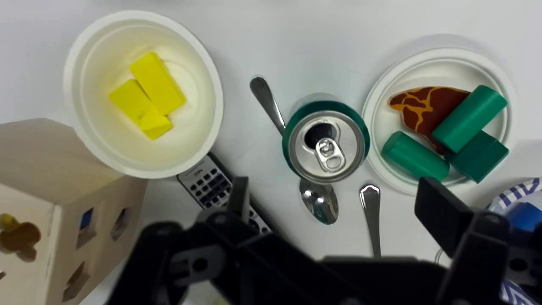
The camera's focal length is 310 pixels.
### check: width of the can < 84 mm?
Yes.

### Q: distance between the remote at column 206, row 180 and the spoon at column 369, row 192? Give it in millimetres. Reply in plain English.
About 180 mm, straight-line.

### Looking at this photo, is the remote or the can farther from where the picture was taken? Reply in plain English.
It's the remote.

